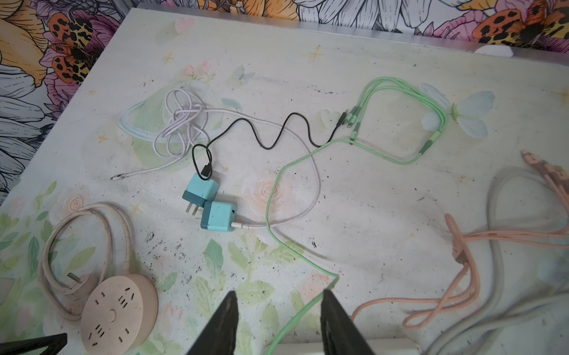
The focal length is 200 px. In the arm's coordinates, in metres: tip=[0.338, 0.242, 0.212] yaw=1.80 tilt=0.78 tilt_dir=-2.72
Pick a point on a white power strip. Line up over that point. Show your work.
White power strip: pixel (402, 343)
Going straight down, the gripper lands at: (303, 269)
Gap right in the picture: about 0.113 m
Gap up in the picture: about -0.075 m
Picture right, in the arm's axes = (cos(yaw), sin(yaw)) = (cos(1.80), sin(1.80)) = (-0.227, 0.974)
Picture up, in the arm's axes = (-sin(yaw), cos(yaw)) = (-0.974, -0.227)
Move = gap right * picture right + gap up * picture up = 0.113 * (-0.227, 0.974) + (-0.075) * (-0.974, -0.227) = (0.047, 0.127) m
Target = tip + move = (0.338, 0.242) + (0.047, 0.127) = (0.385, 0.369) m
Length of the move = sqrt(0.047^2 + 0.127^2) = 0.135 m
Already lined up (within 0.02 m)? 0.135 >= 0.02, so no
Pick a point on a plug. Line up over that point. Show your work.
Plug: pixel (218, 217)
Going straight down, the gripper lands at: (303, 269)
Gap right in the picture: about -0.122 m
Gap up in the picture: about 0.068 m
Picture right, in the arm's axes = (cos(yaw), sin(yaw)) = (cos(1.80), sin(1.80)) = (-0.227, 0.974)
Picture up, in the arm's axes = (-sin(yaw), cos(yaw)) = (-0.974, -0.227)
Move = gap right * picture right + gap up * picture up = -0.122 * (-0.227, 0.974) + 0.068 * (-0.974, -0.227) = (-0.039, -0.134) m
Target = tip + move = (0.338, 0.242) + (-0.039, -0.134) = (0.299, 0.108) m
Length of the move = sqrt((-0.039)^2 + (-0.134)^2) = 0.140 m
Already lined up (within 0.02 m)? 0.140 >= 0.02, so no
